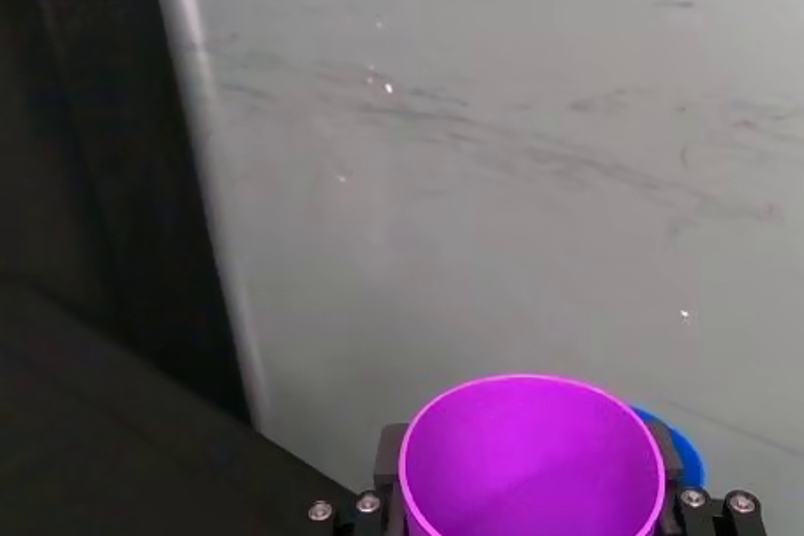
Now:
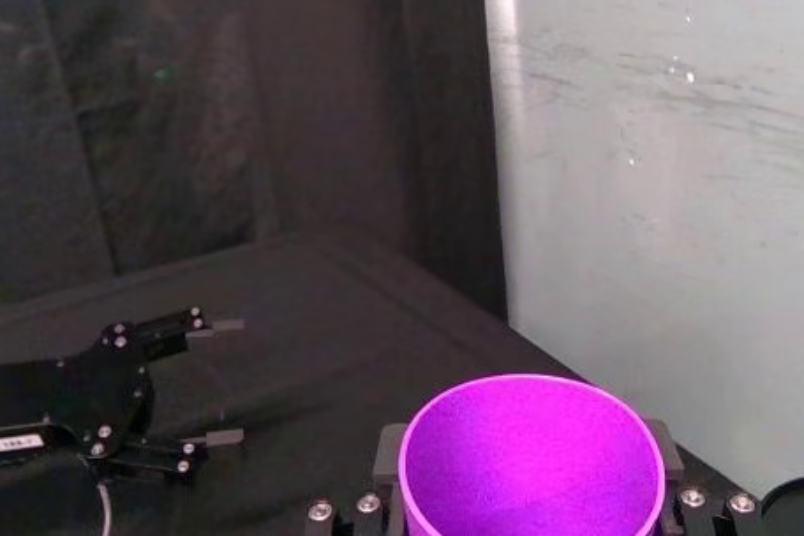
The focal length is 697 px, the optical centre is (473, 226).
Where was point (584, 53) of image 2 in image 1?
[278, 62]
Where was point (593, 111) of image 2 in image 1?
[296, 126]
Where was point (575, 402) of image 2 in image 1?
moved
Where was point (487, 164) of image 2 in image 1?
[186, 190]
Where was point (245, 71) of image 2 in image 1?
out of view
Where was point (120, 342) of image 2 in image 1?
out of view
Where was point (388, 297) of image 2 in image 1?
[44, 381]
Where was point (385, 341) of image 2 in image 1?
[32, 446]
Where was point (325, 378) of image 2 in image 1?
out of view
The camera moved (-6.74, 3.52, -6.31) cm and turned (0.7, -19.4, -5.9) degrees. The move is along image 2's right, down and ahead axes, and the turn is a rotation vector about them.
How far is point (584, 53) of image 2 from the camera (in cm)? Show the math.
Same point in image 1: (278, 62)
Lens distortion: small
With the camera's turn undone = (278, 62) rotated by (-0.7, 19.4, 5.9) degrees = (535, 69)
Parallax in x = 535 - 584 = -49 px
Pixels from centre = 535 - 473 = 62 px
Depth = (focal length * move right - pixels from centre * move ahead) / parallax = (697 * (-6.74) - 62 * (-6.31)) / (-49) = (-4697.78 - (-391.22)) / (-49) = -4306.56 / (-49) = 87.9 cm
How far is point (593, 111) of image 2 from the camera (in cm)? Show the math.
Same point in image 1: (296, 126)
Lens distortion: small
With the camera's turn undone = (296, 126) rotated by (-0.7, 19.4, 5.9) degrees = (546, 132)
Parallax in x = 546 - 593 = -47 px
Pixels from centre = 546 - 473 = 73 px
Depth = (focal length * move right - pixels from centre * move ahead) / parallax = (697 * (-6.74) - 73 * (-6.31)) / (-47) = (-4697.78 - (-460.63)) / (-47) = -4237.15 / (-47) = 90.2 cm
